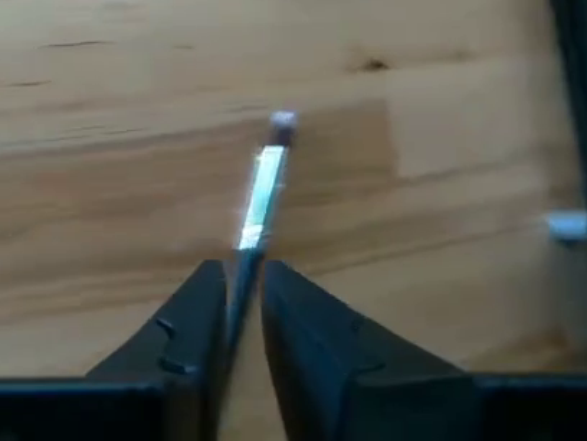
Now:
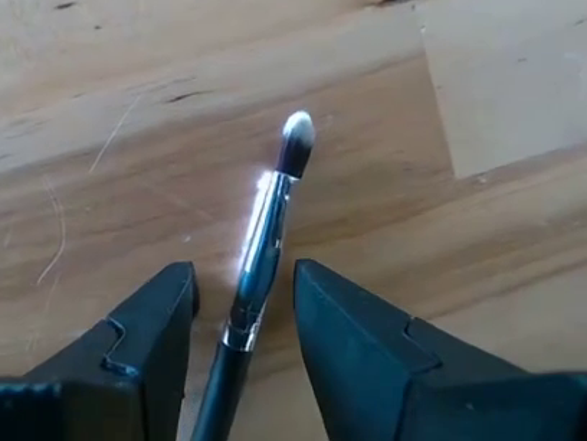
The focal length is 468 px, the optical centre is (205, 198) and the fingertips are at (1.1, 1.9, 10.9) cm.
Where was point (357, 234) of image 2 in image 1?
[335, 202]
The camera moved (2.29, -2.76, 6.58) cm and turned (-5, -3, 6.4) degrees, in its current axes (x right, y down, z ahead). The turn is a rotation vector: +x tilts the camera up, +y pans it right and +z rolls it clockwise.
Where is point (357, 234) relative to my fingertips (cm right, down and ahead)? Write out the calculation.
In image 1: (335, 202)
Lens distortion: small
With the camera's turn undone = (335, 202) rotated by (5, 3, -6.4) degrees = (360, 145)
Disparity in y = 145 - 234 = -89 px
Pixels from centre = 145 - 198 = -53 px
Depth = (focal length * move down - pixels from centre * move ahead) / disparity = (468 * (-2.76) - (-53) * 6.58) / (-89) = (-1291.68 - (-348.74)) / (-89) = -942.94 / (-89) = 10.6 cm
Right of the camera = (x - centre x) * depth / focal length = (357 - 205) * 10.6 / 468 = 3.4 cm
Down from the camera = (y - centre y) * depth / focal length = (234 - 198) * 10.6 / 468 = 0.8 cm
From the fingertips = (right, down, depth) - fingertips = (3.4, 0.8, 10.6) - (1.1, 1.9, 10.9) = (2.3, -1.1, -0.3) cm
Between the fingers? maybe
